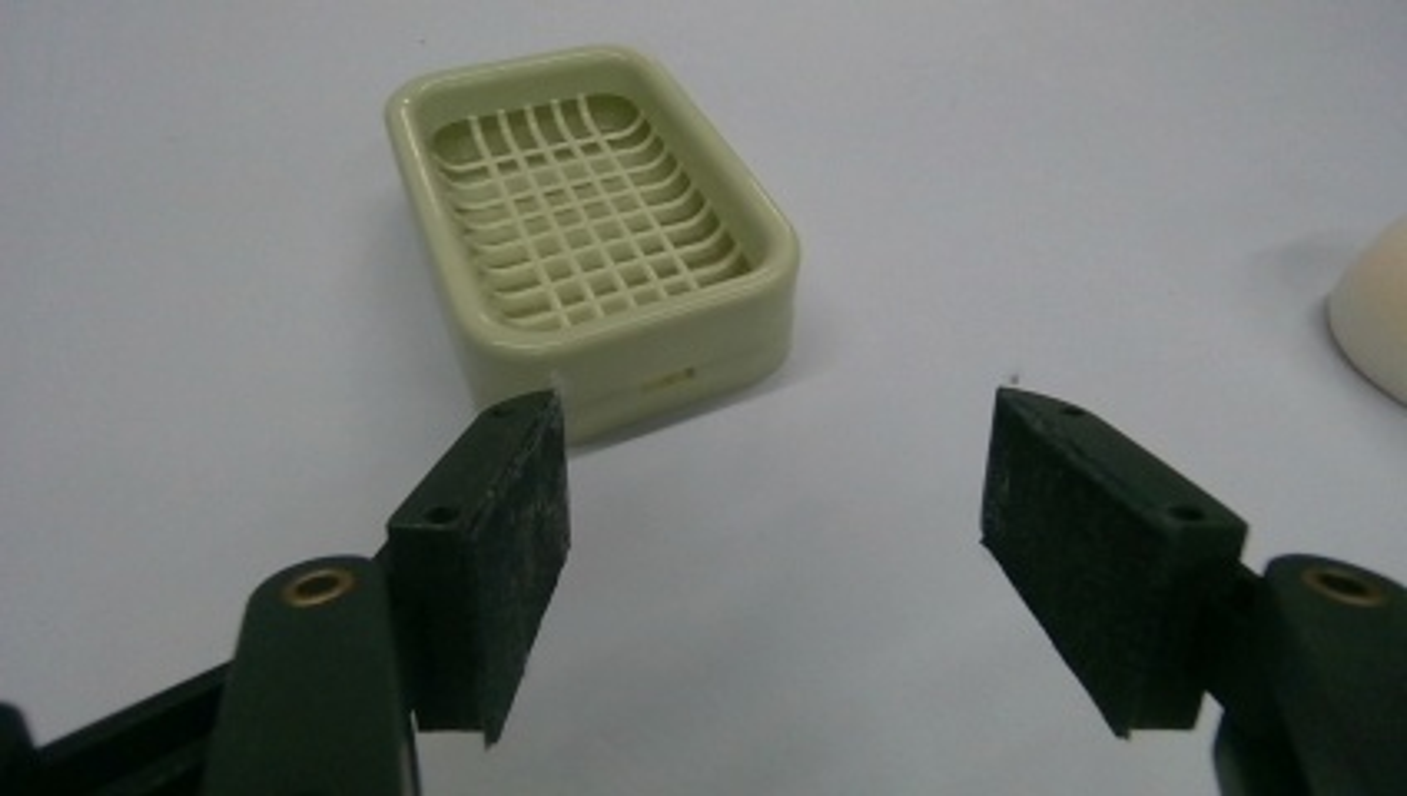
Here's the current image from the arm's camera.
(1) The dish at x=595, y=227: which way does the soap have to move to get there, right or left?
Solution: Left.
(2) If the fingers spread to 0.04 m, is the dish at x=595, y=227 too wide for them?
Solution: Yes.
